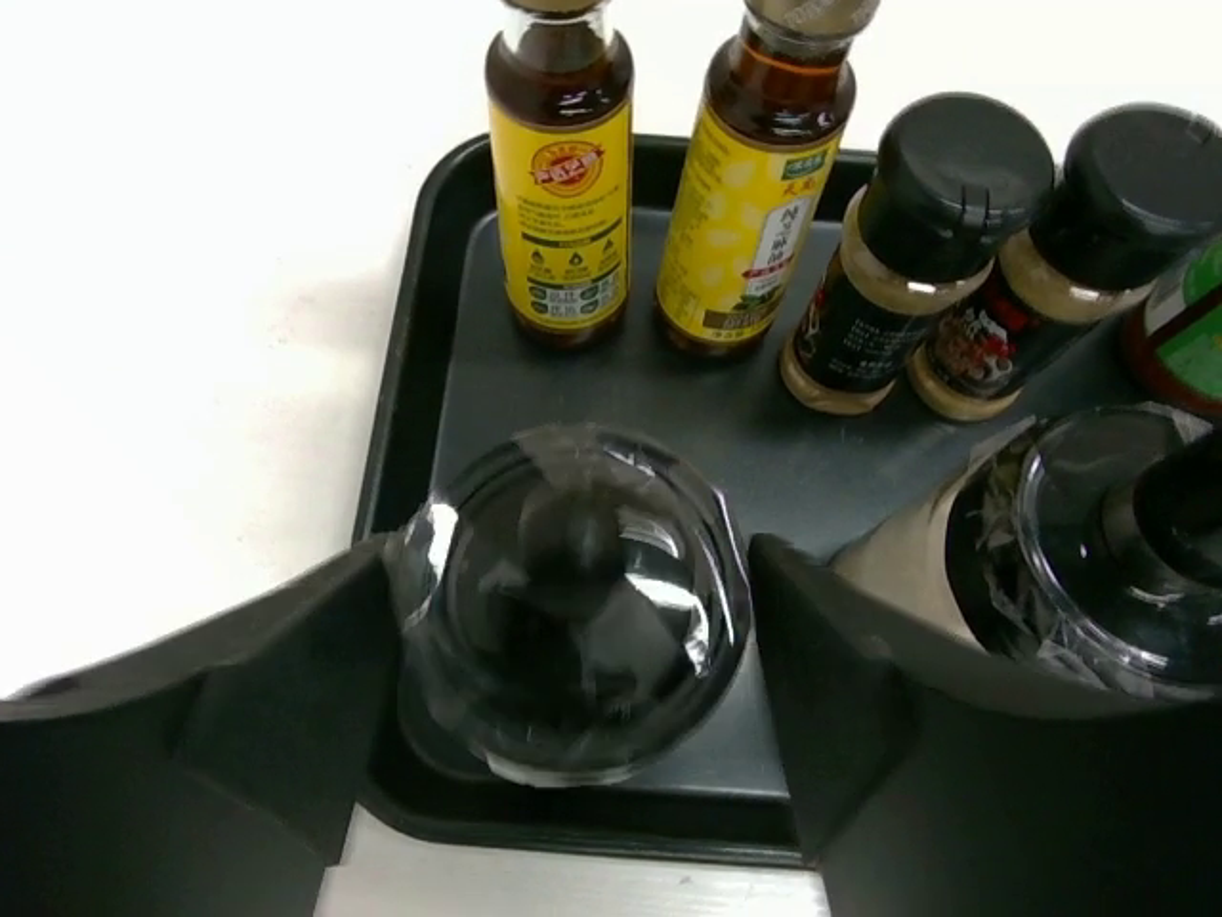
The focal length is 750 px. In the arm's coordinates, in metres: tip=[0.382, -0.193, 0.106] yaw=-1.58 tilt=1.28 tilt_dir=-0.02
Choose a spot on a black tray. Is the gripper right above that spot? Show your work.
Black tray: pixel (812, 478)
Going straight down, the gripper lands at: (573, 552)
Error right in the image ≈ 0.084 m
Error up in the image ≈ 0.054 m
Image right, in the arm's axes = (cos(yaw), sin(yaw)) = (cos(-1.58), sin(-1.58)) = (-0.009, -1.000)
Image up, in the arm's axes = (-sin(yaw), cos(yaw)) = (1.000, -0.009)
Move = error right * image right + error up * image up = 0.084 * (-0.009, -1.000) + 0.054 * (1.000, -0.009) = (0.053, -0.084) m
Target = tip + move = (0.382, -0.193) + (0.053, -0.084) = (0.435, -0.277) m
Length of the move = sqrt(0.053^2 + (-0.084)^2) = 0.099 m
Lined up (within 0.02 m)? 0.099 >= 0.02, so no
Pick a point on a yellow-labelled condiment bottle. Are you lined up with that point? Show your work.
Yellow-labelled condiment bottle: pixel (558, 71)
Going straight down, the gripper lands at: (573, 552)
Error right in the image ≈ -0.006 m
Error up in the image ≈ 0.107 m
Image right, in the arm's axes = (cos(yaw), sin(yaw)) = (cos(-1.58), sin(-1.58)) = (-0.009, -1.000)
Image up, in the arm's axes = (-sin(yaw), cos(yaw)) = (1.000, -0.009)
Move = error right * image right + error up * image up = -0.006 * (-0.009, -1.000) + 0.107 * (1.000, -0.009) = (0.107, 0.005) m
Target = tip + move = (0.382, -0.193) + (0.107, 0.005) = (0.489, -0.188) m
Length of the move = sqrt(0.107^2 + 0.005^2) = 0.107 m
Lined up (within 0.02 m)? 0.107 >= 0.02, so no
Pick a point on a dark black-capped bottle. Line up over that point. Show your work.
Dark black-capped bottle: pixel (965, 172)
Going straight down, the gripper lands at: (573, 552)
Error right in the image ≈ 0.088 m
Error up in the image ≈ 0.087 m
Image right, in the arm's axes = (cos(yaw), sin(yaw)) = (cos(-1.58), sin(-1.58)) = (-0.009, -1.000)
Image up, in the arm's axes = (-sin(yaw), cos(yaw)) = (1.000, -0.009)
Move = error right * image right + error up * image up = 0.088 * (-0.009, -1.000) + 0.087 * (1.000, -0.009) = (0.086, -0.089) m
Target = tip + move = (0.382, -0.193) + (0.086, -0.089) = (0.468, -0.282) m
Length of the move = sqrt(0.086^2 + (-0.089)^2) = 0.124 m
Lined up before the move (within 0.02 m)? 0.124 >= 0.02, so no
